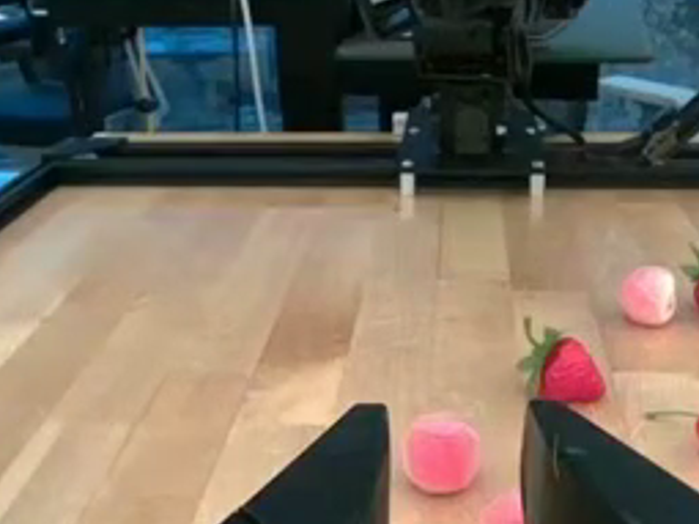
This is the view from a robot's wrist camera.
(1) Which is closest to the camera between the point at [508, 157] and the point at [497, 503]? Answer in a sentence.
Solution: Between the point at [508, 157] and the point at [497, 503], the lens is nearest to the point at [497, 503].
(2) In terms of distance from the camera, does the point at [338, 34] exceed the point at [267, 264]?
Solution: yes
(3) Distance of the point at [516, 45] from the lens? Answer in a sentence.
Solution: The distance between the lens and the point at [516, 45] is 68.4 centimetres.
